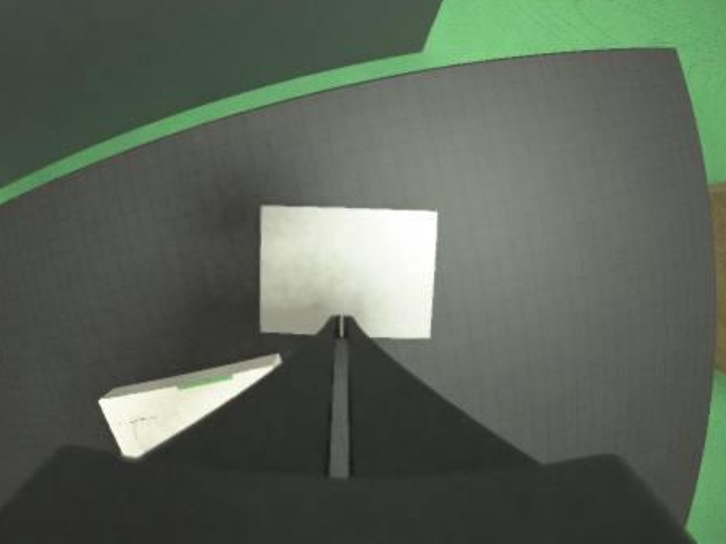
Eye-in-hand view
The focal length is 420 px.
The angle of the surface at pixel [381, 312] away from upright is 90°.
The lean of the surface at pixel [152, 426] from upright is 90°.
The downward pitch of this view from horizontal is 81°.
